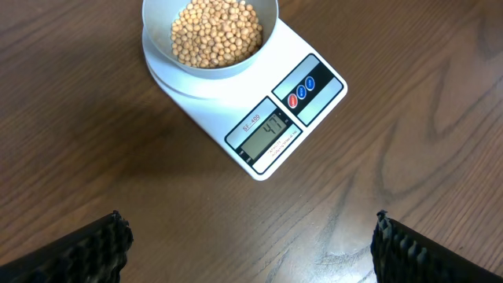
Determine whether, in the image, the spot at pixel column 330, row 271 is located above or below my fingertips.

below

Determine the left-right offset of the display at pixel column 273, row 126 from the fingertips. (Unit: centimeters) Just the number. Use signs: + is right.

2

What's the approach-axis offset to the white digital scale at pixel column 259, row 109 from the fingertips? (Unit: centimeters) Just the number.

19

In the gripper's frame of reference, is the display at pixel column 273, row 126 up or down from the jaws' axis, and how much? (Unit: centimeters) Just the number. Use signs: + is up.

-3

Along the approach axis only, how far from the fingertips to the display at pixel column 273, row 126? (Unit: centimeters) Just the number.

18

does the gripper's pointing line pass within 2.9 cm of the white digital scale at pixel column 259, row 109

yes

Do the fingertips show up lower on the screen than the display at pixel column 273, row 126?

yes

